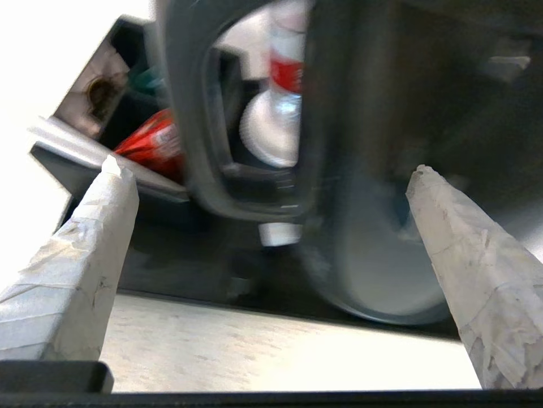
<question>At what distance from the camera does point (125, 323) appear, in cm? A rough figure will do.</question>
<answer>Approximately 25 centimeters.</answer>
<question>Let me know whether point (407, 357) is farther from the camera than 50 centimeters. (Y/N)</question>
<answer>N.</answer>
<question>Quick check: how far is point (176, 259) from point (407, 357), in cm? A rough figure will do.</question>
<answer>Approximately 17 centimeters.</answer>
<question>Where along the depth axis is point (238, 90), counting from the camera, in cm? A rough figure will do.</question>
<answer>Approximately 32 centimeters.</answer>
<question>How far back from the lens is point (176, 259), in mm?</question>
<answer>Approximately 272 millimeters.</answer>
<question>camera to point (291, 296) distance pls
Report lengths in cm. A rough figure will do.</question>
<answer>Approximately 26 centimeters.</answer>
